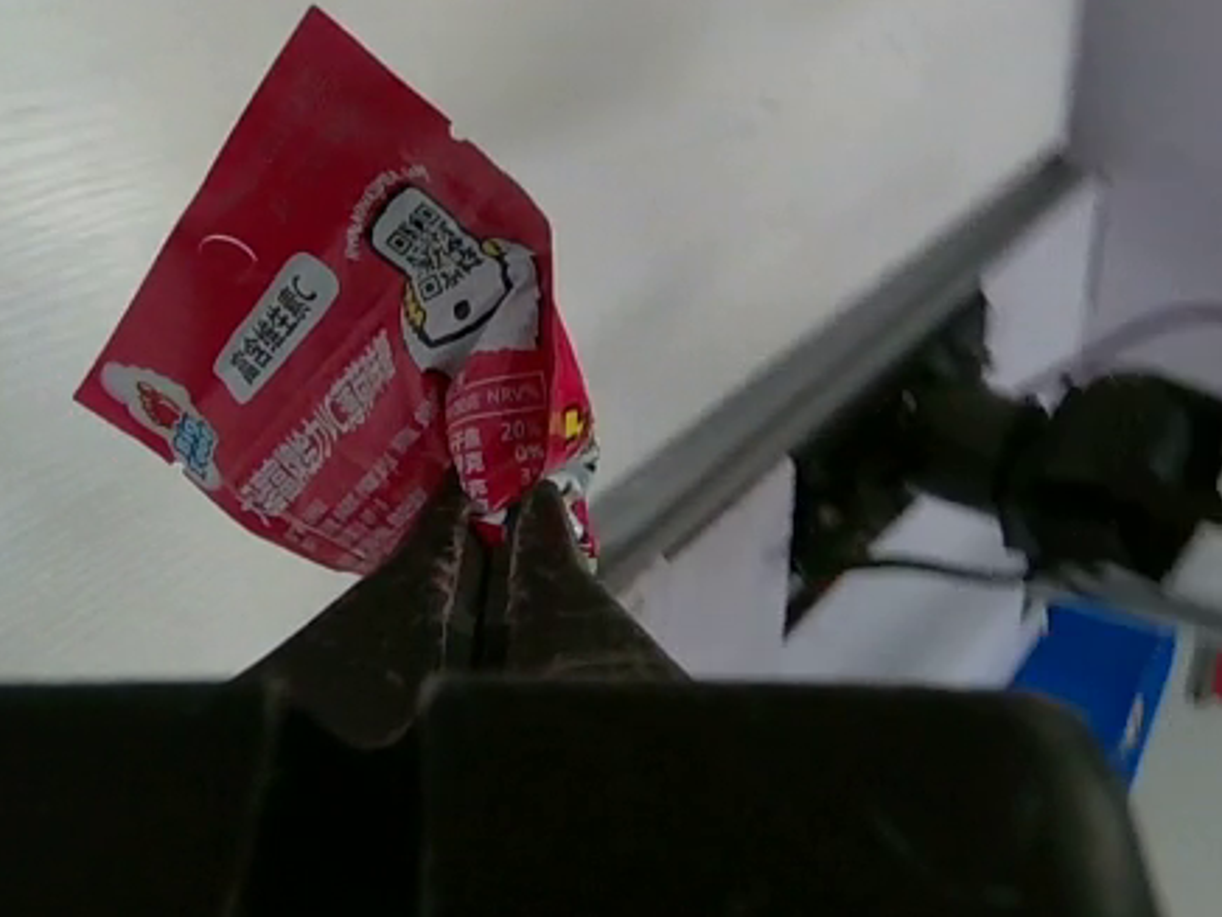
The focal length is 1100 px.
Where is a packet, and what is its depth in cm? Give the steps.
Position in the image: (337, 337)
Edge pixels: (193, 202), (584, 494)
Size in the image = sqrt((584 - 193)^2 + (494 - 202)^2) = 488 px
Real size ≈ 6.3 cm
Depth = focal length * real size / size in the image = 1100 * 6.3 / 488 = 14.2 cm
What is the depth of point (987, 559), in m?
0.758
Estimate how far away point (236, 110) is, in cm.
24.0
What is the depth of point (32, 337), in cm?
21.8
